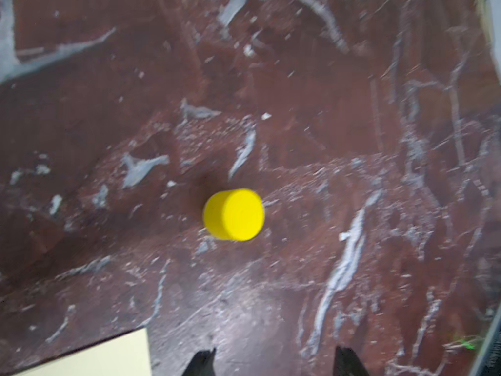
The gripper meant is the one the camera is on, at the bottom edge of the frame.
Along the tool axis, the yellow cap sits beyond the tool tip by 3.1 inches.
